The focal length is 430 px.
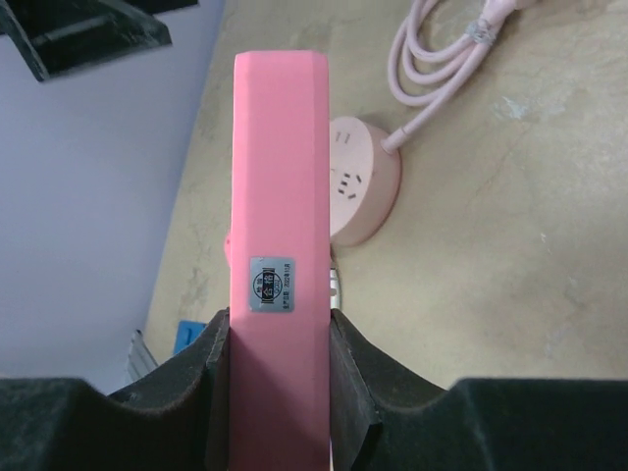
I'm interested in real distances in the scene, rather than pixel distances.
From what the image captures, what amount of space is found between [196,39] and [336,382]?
0.823m

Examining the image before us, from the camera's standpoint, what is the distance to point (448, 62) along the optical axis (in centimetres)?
30.1

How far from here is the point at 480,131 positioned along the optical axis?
0.271m

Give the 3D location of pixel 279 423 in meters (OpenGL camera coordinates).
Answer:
(-0.009, -0.050, -0.113)

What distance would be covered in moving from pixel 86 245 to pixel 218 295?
33.1 centimetres

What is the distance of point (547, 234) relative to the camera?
0.738 feet

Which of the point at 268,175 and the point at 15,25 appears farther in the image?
the point at 15,25

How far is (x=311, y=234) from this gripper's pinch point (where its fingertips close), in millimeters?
39

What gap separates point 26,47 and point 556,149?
306 millimetres

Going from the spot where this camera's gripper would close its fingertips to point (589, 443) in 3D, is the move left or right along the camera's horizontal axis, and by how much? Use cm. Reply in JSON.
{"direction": "right", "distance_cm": 3.1}

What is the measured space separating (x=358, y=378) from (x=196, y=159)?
2.228ft

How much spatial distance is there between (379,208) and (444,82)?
98mm

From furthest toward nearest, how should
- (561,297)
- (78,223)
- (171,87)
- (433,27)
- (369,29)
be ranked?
(171,87)
(78,223)
(369,29)
(433,27)
(561,297)

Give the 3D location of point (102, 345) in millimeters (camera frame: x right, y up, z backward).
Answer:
(-384, -200, -744)

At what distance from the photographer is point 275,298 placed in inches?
4.66

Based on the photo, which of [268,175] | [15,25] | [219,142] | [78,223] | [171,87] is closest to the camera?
[268,175]

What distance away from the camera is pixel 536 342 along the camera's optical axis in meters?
0.218

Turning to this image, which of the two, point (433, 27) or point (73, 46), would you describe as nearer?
point (73, 46)

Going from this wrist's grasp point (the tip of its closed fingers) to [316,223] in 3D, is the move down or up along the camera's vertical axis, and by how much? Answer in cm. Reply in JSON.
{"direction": "up", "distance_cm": 3.2}

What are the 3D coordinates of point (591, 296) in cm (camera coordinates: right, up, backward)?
(12.8, -2.8, -20.3)

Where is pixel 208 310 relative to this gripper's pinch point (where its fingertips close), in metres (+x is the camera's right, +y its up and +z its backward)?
(-0.126, -0.069, -0.396)

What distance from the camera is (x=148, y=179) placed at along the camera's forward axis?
753 millimetres

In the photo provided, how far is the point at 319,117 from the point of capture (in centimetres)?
12.9

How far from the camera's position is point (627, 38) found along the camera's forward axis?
0.706 feet

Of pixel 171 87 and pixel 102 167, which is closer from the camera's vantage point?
pixel 102 167

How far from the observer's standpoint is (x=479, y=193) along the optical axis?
0.263 metres

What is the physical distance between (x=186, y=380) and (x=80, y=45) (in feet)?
0.861
